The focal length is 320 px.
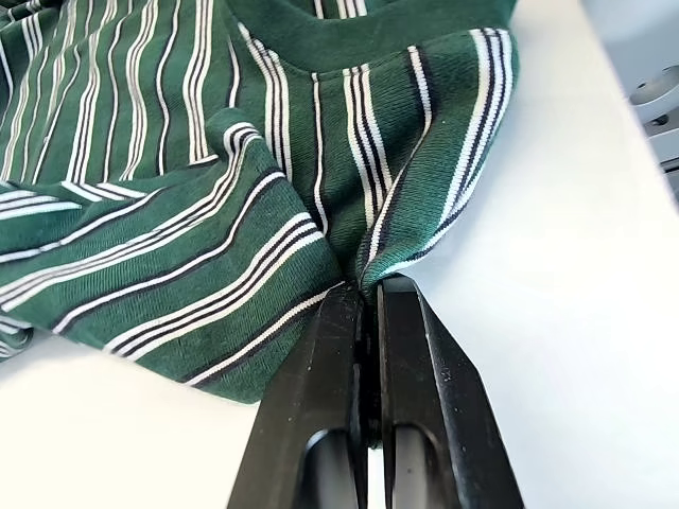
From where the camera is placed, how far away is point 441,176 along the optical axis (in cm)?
9.1

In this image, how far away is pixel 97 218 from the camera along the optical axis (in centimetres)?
14.1

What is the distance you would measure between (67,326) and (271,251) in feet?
0.289

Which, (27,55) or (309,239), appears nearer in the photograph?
(309,239)

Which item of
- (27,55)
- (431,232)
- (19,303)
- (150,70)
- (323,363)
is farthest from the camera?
(27,55)

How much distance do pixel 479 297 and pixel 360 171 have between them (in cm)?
5.6

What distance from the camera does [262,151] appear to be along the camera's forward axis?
0.116 meters

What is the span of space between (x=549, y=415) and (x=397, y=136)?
95 millimetres

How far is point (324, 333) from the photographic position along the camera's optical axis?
0.067m

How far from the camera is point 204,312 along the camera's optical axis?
11.0cm

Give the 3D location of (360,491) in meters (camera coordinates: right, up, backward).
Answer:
(0.002, -0.041, -0.060)

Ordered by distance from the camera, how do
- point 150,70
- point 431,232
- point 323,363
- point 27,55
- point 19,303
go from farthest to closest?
point 27,55
point 150,70
point 19,303
point 431,232
point 323,363

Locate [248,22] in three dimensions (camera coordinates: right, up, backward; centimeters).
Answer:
(-4.5, 11.2, -14.4)

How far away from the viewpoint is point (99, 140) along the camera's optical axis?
0.176m

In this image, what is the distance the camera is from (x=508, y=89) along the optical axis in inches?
3.72

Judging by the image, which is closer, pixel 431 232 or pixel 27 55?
pixel 431 232

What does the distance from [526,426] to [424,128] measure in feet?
0.305

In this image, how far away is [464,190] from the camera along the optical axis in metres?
0.095

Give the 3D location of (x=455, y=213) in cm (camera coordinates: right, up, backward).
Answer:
(3.2, 1.8, -9.7)

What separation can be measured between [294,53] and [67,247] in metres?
0.127

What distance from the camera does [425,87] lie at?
9.7 centimetres

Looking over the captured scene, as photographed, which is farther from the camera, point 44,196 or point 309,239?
point 44,196

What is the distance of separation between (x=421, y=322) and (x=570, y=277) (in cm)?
6.1
